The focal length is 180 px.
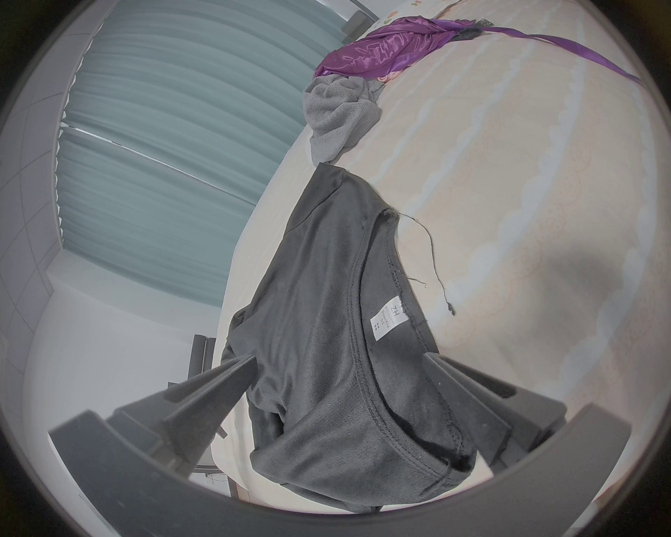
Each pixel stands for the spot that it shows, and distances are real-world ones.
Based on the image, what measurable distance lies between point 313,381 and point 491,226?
0.605 feet

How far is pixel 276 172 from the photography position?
1039 mm

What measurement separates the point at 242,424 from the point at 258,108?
1.714 metres

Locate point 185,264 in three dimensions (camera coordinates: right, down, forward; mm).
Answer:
(-1701, -52, 1698)

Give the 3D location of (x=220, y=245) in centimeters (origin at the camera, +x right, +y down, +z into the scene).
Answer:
(-119.3, -24.5, 169.3)

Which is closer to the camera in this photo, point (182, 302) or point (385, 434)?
point (385, 434)

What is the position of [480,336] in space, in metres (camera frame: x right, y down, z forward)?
(0.081, 0.037, 0.081)

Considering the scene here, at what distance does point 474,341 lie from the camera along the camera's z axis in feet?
0.269

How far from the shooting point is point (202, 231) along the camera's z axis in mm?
1526

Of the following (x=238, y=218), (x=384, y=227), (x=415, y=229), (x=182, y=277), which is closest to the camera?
(x=415, y=229)

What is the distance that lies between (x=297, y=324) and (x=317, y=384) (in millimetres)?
80

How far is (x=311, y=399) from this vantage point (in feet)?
0.455

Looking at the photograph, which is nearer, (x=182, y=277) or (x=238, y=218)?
(x=238, y=218)

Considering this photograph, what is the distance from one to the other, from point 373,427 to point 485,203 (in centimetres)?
16.9

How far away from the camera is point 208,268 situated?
1.827 meters

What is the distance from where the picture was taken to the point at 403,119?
19.0 centimetres

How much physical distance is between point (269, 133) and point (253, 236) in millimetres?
999

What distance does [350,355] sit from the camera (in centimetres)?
13.8

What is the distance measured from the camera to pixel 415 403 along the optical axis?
88 mm

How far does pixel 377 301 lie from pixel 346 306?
3.1 cm

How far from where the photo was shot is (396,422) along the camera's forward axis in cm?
9.3

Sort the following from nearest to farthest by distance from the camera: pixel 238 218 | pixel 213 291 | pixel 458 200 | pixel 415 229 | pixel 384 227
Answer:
pixel 458 200, pixel 415 229, pixel 384 227, pixel 238 218, pixel 213 291

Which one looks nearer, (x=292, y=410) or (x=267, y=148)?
(x=292, y=410)
